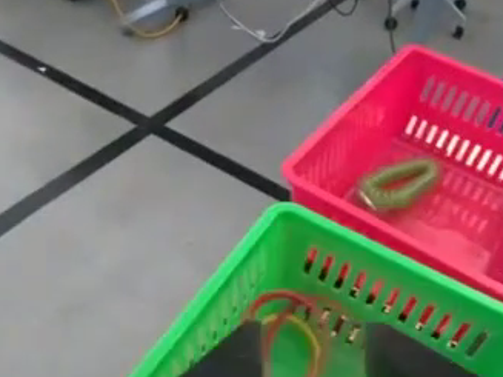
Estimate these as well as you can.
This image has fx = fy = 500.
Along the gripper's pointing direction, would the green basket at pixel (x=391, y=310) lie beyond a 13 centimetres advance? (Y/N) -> N.
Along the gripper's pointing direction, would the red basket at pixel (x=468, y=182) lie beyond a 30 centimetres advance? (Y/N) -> N.
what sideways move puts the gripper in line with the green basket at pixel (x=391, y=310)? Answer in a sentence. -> The TCP must translate sideways to align with the green basket at pixel (x=391, y=310), by 3.7 centimetres to the right.
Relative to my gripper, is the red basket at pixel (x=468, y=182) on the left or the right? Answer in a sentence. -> Measured against the claw, the red basket at pixel (x=468, y=182) lies right.
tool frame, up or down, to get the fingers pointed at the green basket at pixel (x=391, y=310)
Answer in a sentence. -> In the end effector's frame, the vertical direction toward the green basket at pixel (x=391, y=310) is down.
